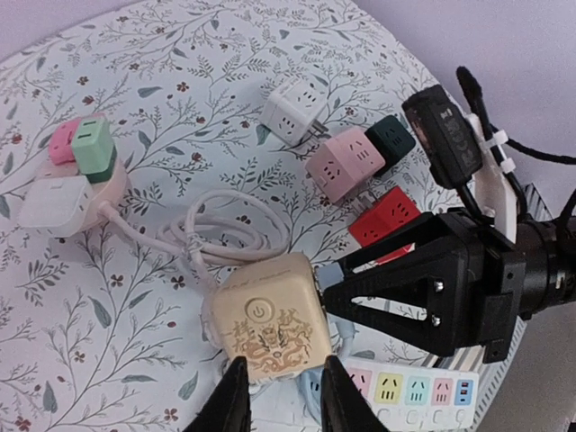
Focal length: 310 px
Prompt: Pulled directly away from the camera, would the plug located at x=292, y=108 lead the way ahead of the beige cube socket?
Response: Yes.

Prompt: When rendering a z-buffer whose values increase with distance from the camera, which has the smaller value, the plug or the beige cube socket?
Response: The beige cube socket.

